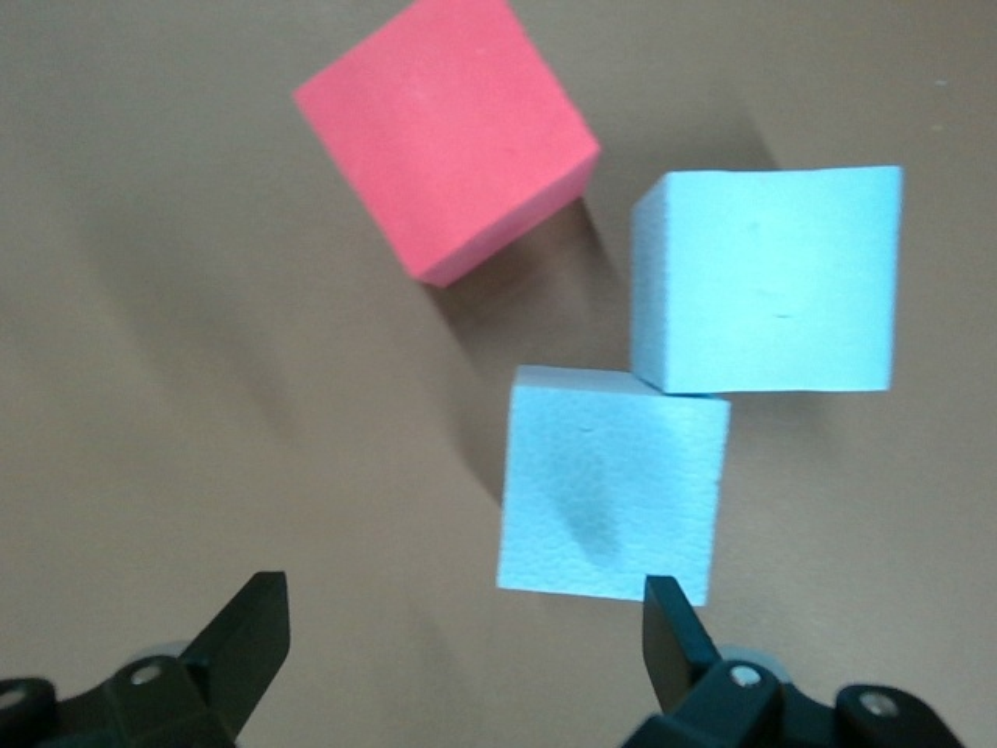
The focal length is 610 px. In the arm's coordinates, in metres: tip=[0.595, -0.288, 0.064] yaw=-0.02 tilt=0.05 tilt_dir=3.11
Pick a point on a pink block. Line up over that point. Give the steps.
Pink block: at (452, 128)
Going straight down, the gripper lands at: (485, 525)
Offset right in the image: about -0.001 m
Offset up in the image: about 0.130 m
Image right, in the arm's axes = (cos(yaw), sin(yaw)) = (cos(-0.02), sin(-0.02)) = (1.000, -0.020)
Image up, in the arm's axes = (-sin(yaw), cos(yaw)) = (0.020, 1.000)
Move = offset right * image right + offset up * image up = -0.001 * (1.000, -0.020) + 0.130 * (0.020, 1.000) = (0.002, 0.130) m
Goal = tip + move = (0.595, -0.288) + (0.002, 0.130) = (0.597, -0.158) m
Distance to move = sqrt(0.002^2 + 0.130^2) = 0.130 m
Lined up before moving (within 0.02 m)? 0.130 >= 0.02, so no
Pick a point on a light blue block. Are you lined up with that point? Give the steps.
Light blue block: at (767, 268)
Going straight down, the gripper lands at: (485, 525)
Offset right in the image: about 0.083 m
Offset up in the image: about 0.091 m
Image right, in the arm's axes = (cos(yaw), sin(yaw)) = (cos(-0.02), sin(-0.02)) = (1.000, -0.020)
Image up, in the arm's axes = (-sin(yaw), cos(yaw)) = (0.020, 1.000)
Move = offset right * image right + offset up * image up = 0.083 * (1.000, -0.020) + 0.091 * (0.020, 1.000) = (0.085, 0.089) m
Goal = tip + move = (0.595, -0.288) + (0.085, 0.089) = (0.680, -0.199) m
Distance to move = sqrt(0.085^2 + 0.089^2) = 0.123 m
Lined up (within 0.02 m)? 0.123 >= 0.02, so no
